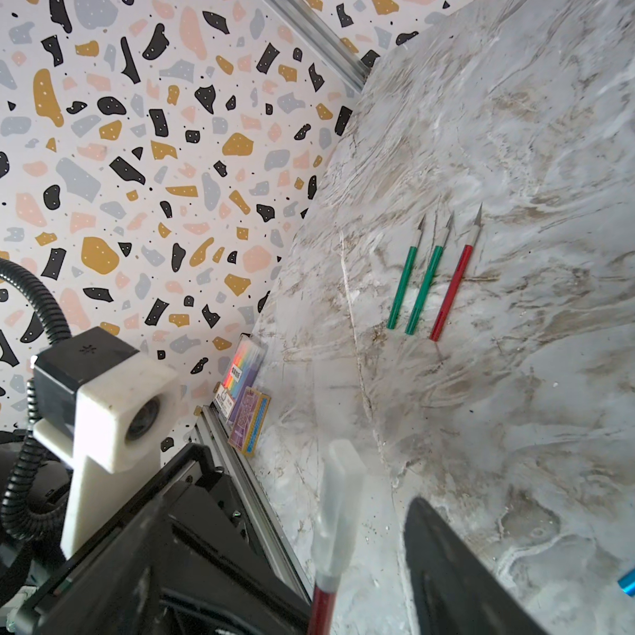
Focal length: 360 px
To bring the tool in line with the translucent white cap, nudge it right.
